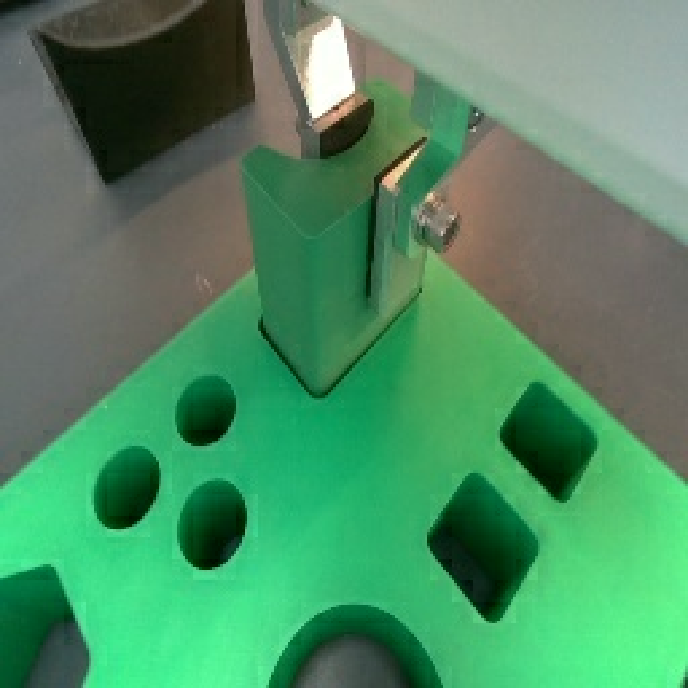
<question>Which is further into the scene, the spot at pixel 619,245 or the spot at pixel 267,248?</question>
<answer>The spot at pixel 619,245</answer>
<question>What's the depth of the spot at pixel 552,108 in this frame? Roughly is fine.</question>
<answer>Approximately 0.06 m</answer>
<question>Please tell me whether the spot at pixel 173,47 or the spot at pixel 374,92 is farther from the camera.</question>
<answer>The spot at pixel 173,47</answer>
